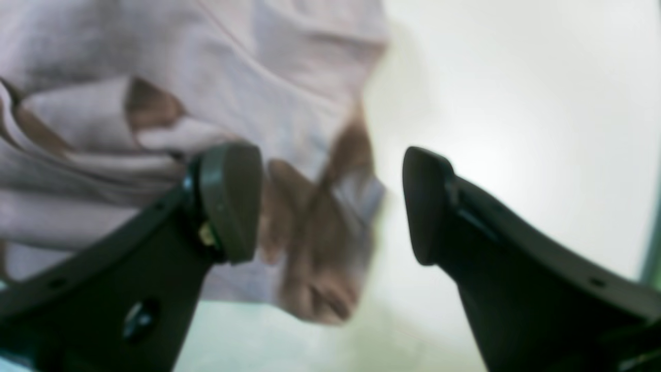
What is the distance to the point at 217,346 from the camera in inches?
6.17

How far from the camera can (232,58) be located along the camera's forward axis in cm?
10.7

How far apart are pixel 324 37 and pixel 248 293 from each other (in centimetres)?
12.3

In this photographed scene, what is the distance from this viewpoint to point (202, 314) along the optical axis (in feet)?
0.500

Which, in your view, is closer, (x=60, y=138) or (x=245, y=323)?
(x=60, y=138)

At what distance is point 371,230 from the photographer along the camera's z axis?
12.9 centimetres

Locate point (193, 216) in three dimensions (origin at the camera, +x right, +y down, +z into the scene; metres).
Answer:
(-0.037, 0.008, 0.075)

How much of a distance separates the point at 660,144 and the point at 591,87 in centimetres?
4.6

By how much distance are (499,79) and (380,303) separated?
0.404 feet

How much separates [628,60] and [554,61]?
0.111 ft

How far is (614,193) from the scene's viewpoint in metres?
0.136

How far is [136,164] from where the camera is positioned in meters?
0.111

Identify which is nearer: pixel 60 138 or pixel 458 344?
pixel 60 138

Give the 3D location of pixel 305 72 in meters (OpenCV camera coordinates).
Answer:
(-0.010, -0.044, 0.108)

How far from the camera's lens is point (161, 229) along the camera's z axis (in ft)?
0.218

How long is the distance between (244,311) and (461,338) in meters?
0.119

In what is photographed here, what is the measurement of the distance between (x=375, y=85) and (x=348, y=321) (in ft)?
0.393

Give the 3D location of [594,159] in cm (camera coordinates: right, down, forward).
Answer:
(12.5, -1.3, 13.3)

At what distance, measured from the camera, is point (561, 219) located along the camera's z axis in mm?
139

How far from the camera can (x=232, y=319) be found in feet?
0.503

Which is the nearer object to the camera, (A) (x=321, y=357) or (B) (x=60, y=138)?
(B) (x=60, y=138)
